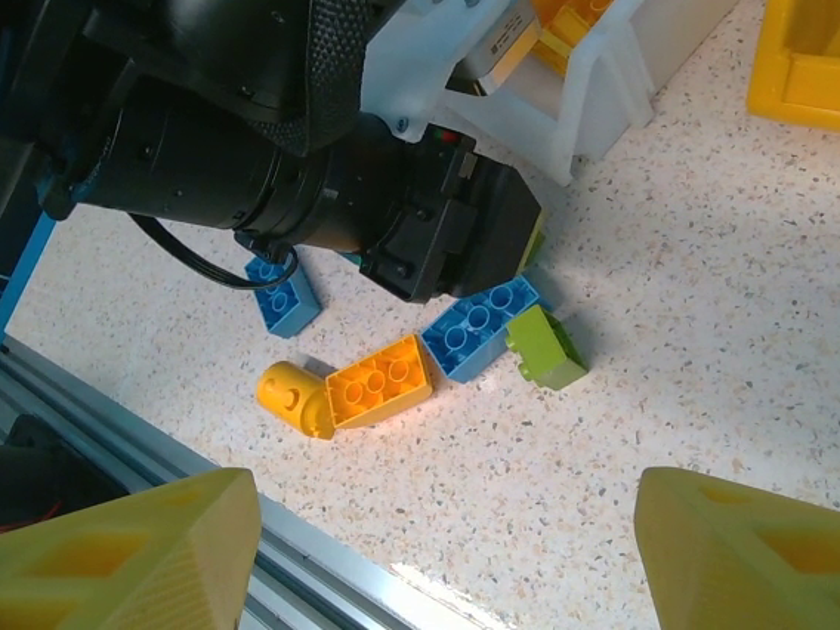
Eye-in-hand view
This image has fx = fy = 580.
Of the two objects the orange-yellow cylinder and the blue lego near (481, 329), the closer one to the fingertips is the blue lego.
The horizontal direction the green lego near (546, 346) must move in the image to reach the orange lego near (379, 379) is left.
